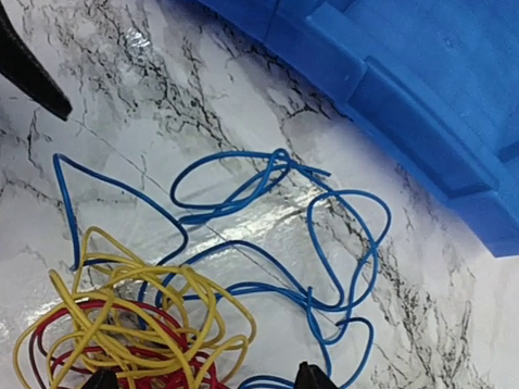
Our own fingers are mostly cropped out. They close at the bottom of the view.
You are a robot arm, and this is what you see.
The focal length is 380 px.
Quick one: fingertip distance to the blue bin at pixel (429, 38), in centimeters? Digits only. 22.5
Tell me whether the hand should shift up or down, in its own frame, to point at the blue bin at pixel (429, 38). up
